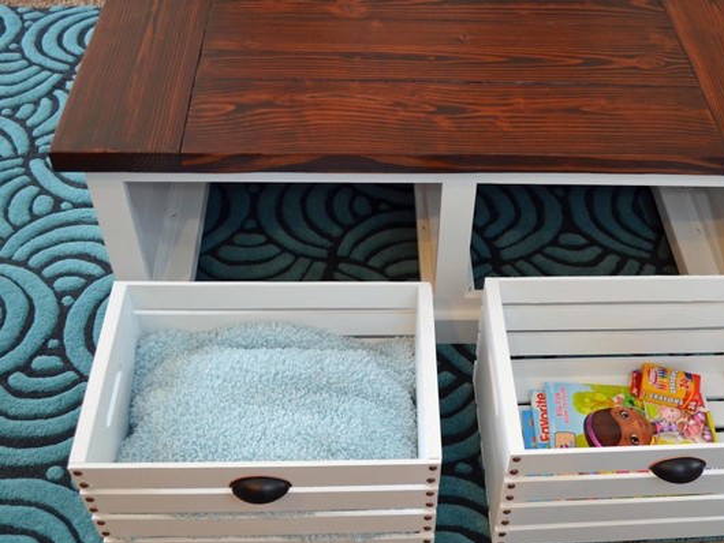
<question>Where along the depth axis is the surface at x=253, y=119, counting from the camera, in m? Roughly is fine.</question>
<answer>1.89 metres</answer>
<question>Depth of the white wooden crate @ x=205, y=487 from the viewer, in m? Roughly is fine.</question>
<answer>1.70 metres</answer>
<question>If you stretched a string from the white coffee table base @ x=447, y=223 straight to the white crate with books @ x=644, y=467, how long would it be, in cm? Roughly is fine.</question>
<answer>45 centimetres</answer>
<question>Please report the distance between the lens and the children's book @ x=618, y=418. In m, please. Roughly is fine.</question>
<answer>1.95 metres</answer>
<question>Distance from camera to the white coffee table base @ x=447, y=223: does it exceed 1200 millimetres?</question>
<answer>yes</answer>
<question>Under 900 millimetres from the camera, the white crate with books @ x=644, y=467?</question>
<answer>no</answer>
